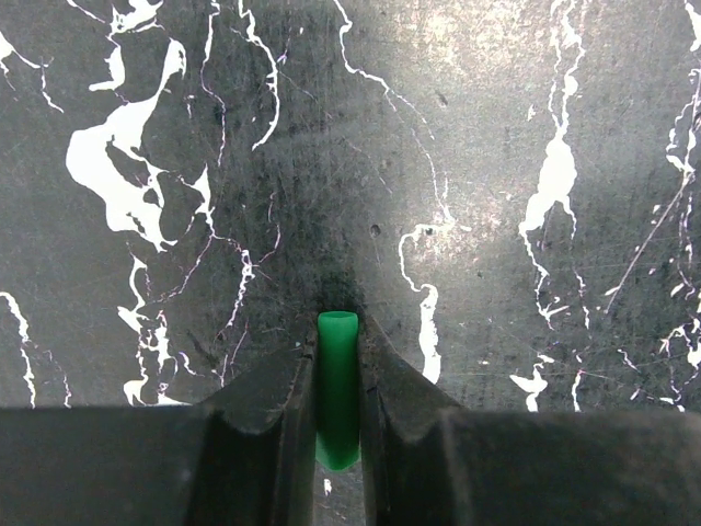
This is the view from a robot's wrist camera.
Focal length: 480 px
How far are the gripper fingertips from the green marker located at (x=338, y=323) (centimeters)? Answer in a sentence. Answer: The distance from the fingertips to the green marker located at (x=338, y=323) is 2.7 cm.
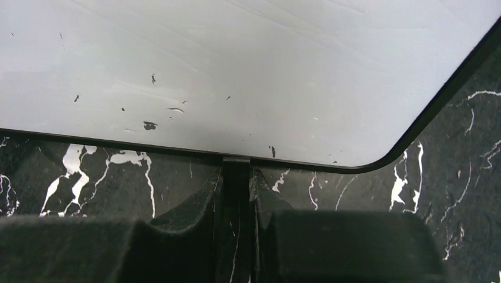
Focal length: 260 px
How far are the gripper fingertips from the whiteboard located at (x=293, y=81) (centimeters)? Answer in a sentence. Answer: The distance from the fingertips to the whiteboard located at (x=293, y=81) is 7.7 cm.
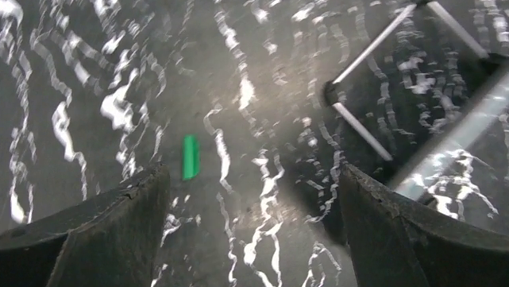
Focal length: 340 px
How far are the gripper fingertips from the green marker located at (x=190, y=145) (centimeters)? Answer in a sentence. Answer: The distance from the fingertips to the green marker located at (x=190, y=145) is 19.6 cm.
